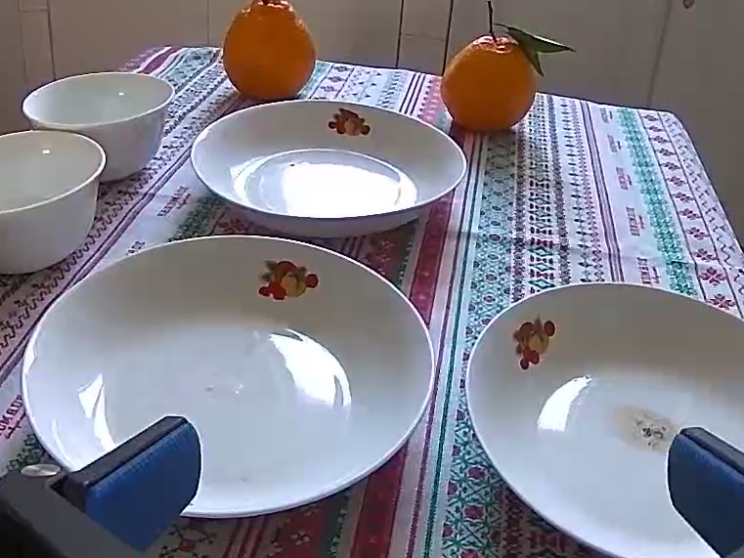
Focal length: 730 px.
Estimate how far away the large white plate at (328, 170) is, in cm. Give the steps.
True size ≈ 17.9 cm
Edge pixels: (196, 169), (464, 169)
Apparent size = 464 − 196 = 268 px
Distance = focal length × true size ÷ apparent size = 730 × 17.9 ÷ 268 = 48.8 cm
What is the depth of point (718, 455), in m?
0.11
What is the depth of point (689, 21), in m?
1.19
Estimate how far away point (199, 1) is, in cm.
126.8
